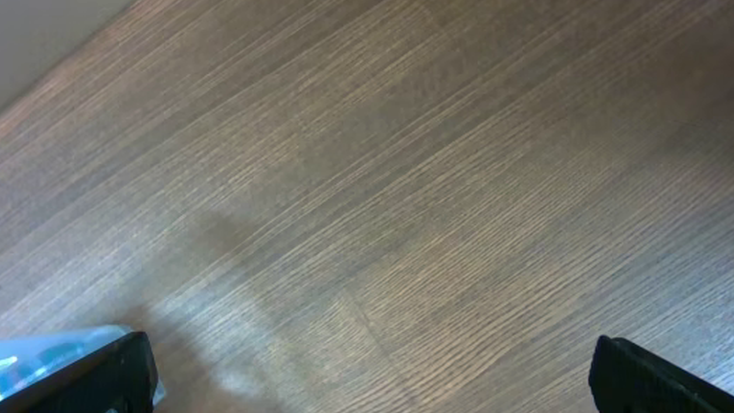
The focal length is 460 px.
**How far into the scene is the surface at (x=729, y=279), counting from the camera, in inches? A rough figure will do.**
Looks like 11 inches.

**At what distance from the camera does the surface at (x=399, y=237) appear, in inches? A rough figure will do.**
The camera is 13 inches from the surface at (x=399, y=237).

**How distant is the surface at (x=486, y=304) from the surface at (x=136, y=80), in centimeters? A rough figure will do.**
Roughly 32 centimeters in a straight line.

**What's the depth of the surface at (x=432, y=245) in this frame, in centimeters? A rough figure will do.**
I'd estimate 32 centimeters.

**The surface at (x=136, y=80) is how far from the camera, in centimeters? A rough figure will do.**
36 centimeters or so.

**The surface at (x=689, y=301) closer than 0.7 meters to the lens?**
yes

